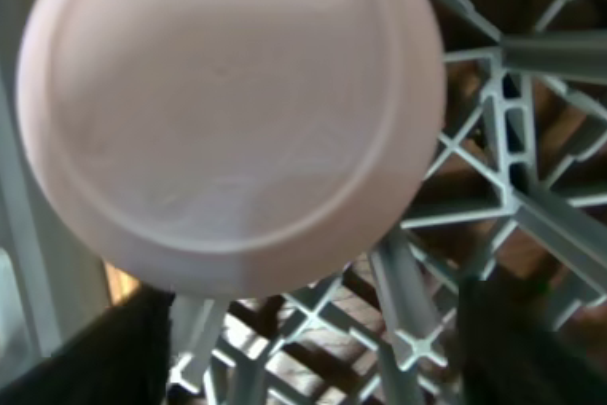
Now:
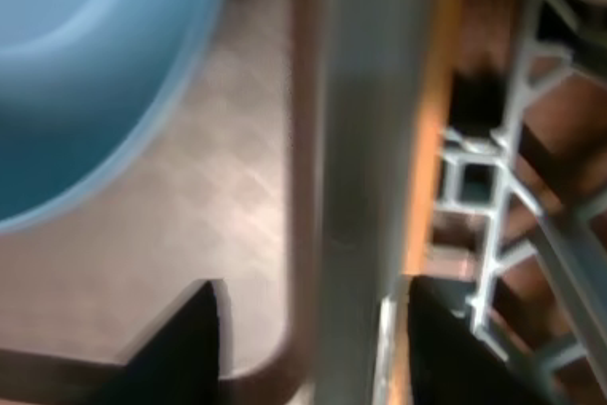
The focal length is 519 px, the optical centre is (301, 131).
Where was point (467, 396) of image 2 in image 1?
on the gripper
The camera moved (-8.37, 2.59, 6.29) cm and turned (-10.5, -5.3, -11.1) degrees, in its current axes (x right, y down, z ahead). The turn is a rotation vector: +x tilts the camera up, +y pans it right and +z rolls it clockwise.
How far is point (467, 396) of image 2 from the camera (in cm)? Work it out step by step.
Match in image 1: it moves with the camera, so can't triangulate
Estimated depth ≈ 5.9 cm
